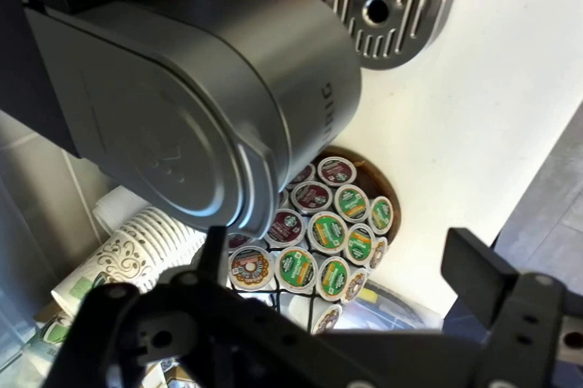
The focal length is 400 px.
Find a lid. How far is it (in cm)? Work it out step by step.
Location: (335, 168)
Opposite edges: (317, 171), (356, 171)
Apparent size = 356 - 317 = 39 px
True size ~ 5.2 cm
Distance = focal length * true size / apparent size = 400 * 5.2 / 39 = 53.3 cm
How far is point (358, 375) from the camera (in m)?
0.07
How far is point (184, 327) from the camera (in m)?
0.12
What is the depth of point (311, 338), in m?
0.09
